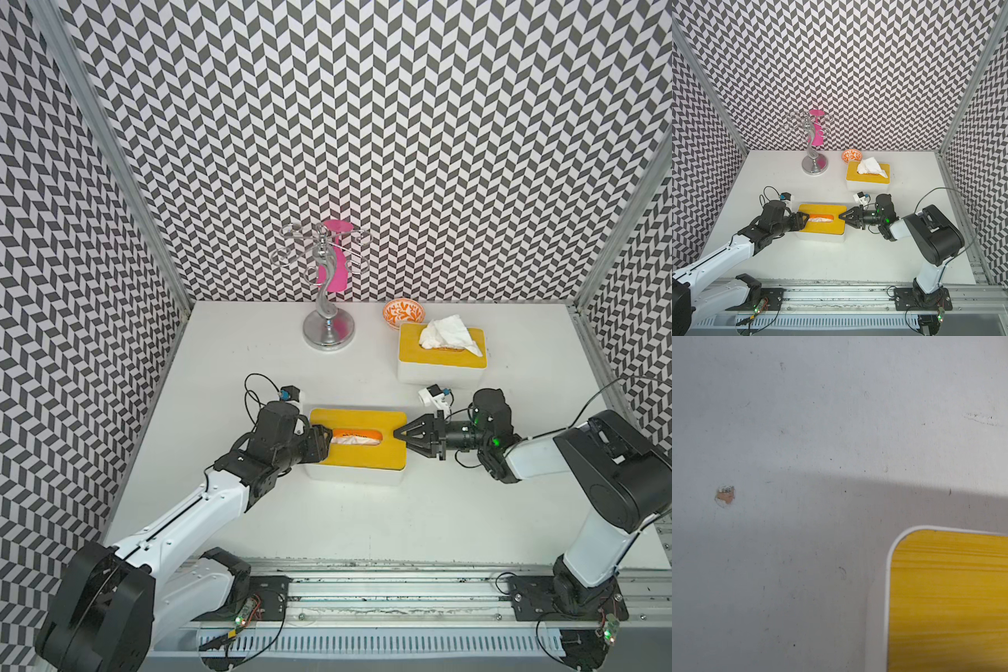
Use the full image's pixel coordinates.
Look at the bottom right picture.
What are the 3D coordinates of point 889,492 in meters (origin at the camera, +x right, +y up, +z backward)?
(0.037, 0.008, -0.203)

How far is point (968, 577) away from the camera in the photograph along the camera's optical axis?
0.286 ft

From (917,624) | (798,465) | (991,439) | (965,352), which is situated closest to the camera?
(917,624)

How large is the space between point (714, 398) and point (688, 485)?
5.7 centimetres

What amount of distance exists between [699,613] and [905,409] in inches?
7.57

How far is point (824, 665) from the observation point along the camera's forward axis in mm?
160

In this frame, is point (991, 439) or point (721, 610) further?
point (991, 439)

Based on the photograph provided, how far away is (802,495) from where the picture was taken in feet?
0.65

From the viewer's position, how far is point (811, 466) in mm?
207

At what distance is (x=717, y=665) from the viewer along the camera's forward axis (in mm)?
162

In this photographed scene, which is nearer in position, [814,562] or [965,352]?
[814,562]

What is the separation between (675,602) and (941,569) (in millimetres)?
146

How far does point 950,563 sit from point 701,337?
222 mm

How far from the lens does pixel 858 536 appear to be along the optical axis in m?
0.19

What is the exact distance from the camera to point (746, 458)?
206 millimetres

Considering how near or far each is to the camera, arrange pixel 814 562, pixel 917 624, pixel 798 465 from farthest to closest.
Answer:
pixel 798 465 > pixel 814 562 > pixel 917 624

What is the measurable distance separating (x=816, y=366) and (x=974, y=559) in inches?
7.78

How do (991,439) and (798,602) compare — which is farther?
(991,439)

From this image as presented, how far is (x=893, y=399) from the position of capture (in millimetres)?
233

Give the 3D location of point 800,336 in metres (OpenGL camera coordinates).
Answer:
(-0.023, 0.117, -0.244)

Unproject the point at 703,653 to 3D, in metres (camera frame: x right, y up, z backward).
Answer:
(-0.067, -0.074, -0.164)

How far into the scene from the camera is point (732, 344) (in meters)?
0.23

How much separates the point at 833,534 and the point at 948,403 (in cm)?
15.7
